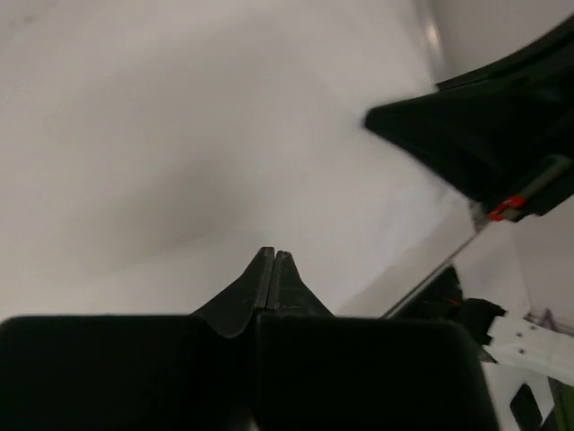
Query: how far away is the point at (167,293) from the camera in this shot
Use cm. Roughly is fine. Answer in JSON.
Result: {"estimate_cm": 42}
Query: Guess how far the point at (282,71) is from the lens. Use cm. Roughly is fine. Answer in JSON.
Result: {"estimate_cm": 46}
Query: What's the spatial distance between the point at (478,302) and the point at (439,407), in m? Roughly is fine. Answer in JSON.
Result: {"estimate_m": 0.59}
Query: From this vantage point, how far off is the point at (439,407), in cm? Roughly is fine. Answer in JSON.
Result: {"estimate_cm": 3}
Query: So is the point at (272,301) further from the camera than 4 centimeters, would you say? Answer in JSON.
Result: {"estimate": true}
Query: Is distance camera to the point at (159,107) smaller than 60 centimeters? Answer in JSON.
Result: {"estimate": true}
